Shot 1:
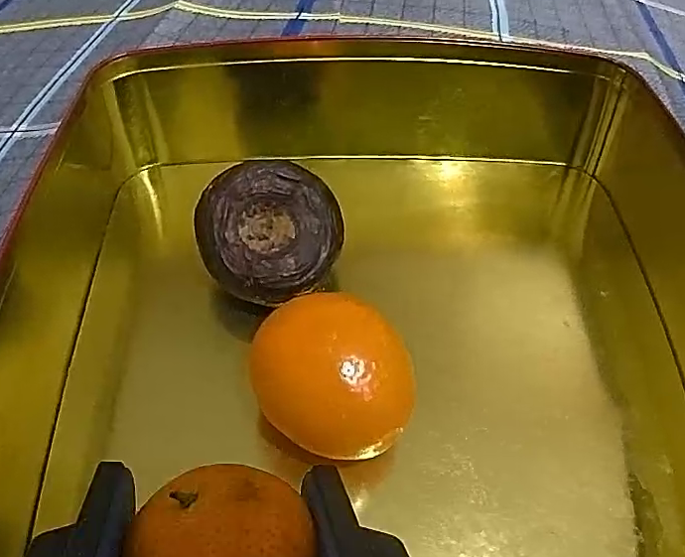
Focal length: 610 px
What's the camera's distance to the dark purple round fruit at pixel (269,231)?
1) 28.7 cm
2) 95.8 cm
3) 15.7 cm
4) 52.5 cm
3) 15.7 cm
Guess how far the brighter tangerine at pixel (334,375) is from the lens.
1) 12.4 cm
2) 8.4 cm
1) 12.4 cm
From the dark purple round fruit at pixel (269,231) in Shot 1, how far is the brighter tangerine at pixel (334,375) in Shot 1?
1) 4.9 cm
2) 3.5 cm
1) 4.9 cm
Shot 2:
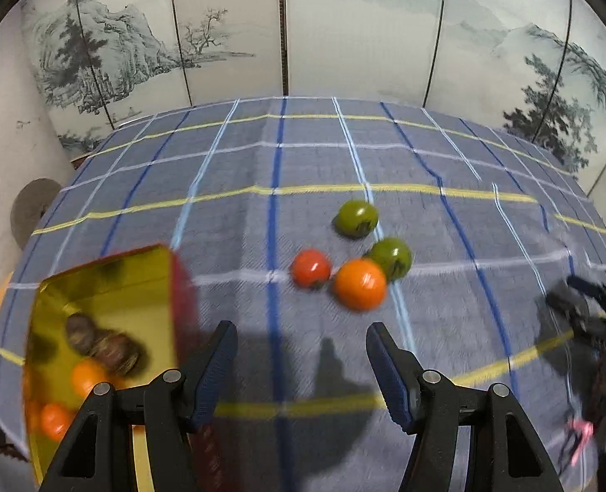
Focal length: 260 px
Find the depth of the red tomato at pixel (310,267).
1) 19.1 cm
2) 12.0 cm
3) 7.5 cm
1) 19.1 cm
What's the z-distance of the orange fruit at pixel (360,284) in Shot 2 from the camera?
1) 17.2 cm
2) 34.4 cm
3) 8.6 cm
1) 17.2 cm
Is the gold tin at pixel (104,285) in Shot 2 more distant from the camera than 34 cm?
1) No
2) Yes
1) No
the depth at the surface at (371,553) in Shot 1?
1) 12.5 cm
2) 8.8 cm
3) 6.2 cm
2) 8.8 cm
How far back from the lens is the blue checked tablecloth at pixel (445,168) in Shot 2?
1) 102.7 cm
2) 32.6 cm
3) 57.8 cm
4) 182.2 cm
2) 32.6 cm
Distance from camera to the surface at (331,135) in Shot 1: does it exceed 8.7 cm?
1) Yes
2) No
1) Yes
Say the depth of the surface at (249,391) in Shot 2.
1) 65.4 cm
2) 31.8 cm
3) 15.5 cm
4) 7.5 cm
3) 15.5 cm
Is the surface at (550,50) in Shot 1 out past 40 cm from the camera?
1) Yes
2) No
2) No
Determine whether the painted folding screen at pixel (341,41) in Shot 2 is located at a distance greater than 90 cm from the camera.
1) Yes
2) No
2) No
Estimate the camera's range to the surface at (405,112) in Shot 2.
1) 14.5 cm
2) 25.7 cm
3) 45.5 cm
3) 45.5 cm
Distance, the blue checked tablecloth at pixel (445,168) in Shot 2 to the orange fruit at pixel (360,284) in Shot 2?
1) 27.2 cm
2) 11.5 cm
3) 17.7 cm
1) 27.2 cm
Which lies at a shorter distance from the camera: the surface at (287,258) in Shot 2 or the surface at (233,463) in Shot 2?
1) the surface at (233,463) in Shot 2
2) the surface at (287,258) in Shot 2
1) the surface at (233,463) in Shot 2
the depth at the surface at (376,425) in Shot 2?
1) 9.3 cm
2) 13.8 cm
2) 13.8 cm
